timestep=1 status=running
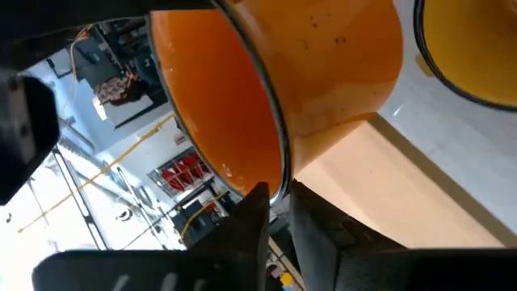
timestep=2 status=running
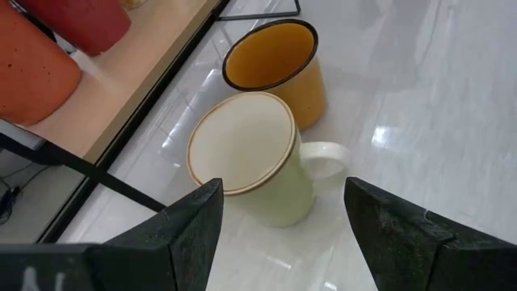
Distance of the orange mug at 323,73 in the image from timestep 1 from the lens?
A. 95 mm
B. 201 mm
A
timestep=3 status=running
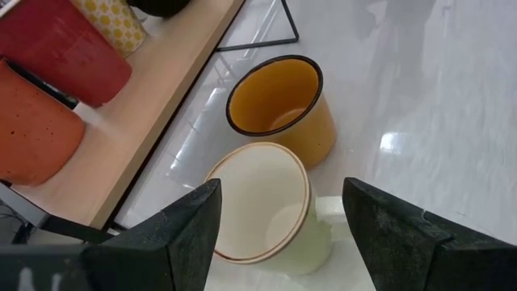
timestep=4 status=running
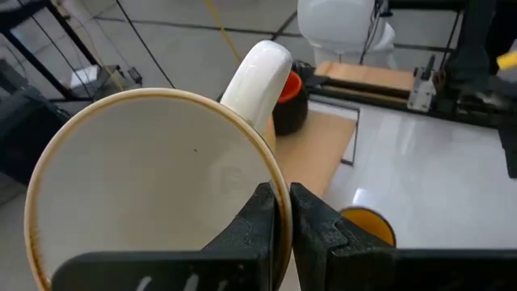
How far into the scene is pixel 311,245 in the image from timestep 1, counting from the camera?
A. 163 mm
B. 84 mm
B
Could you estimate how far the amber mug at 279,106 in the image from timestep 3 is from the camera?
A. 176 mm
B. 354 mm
B
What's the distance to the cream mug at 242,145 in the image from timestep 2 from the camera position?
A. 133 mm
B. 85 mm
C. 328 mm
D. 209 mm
D
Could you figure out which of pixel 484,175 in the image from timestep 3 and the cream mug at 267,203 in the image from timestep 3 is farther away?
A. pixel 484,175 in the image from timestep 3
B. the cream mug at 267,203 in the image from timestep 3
A
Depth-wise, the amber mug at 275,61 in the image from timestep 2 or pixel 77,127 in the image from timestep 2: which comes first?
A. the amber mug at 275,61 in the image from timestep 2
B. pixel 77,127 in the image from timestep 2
B
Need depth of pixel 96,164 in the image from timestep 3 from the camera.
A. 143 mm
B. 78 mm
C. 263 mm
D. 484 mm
C
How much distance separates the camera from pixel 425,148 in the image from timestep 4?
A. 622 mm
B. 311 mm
A
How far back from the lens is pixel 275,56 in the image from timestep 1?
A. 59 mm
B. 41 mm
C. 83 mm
C
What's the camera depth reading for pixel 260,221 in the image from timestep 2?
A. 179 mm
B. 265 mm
B
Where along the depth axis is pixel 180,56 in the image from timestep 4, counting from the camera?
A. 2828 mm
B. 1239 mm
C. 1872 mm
A
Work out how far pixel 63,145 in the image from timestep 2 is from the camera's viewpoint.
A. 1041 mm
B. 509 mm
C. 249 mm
C
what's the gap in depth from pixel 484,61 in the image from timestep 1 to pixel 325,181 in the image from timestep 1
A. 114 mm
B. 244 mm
A
